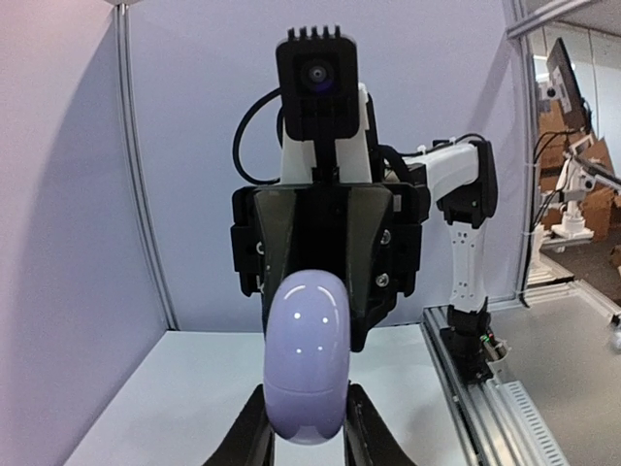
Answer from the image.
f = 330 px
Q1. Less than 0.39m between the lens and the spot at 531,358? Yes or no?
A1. No.

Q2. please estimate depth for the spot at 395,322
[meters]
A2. 0.868m.

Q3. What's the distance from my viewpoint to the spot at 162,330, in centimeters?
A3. 88.3cm.

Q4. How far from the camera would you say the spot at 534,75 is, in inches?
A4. 24.9in.

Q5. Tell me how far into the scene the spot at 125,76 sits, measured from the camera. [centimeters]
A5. 72.4cm.

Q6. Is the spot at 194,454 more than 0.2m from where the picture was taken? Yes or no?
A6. Yes.

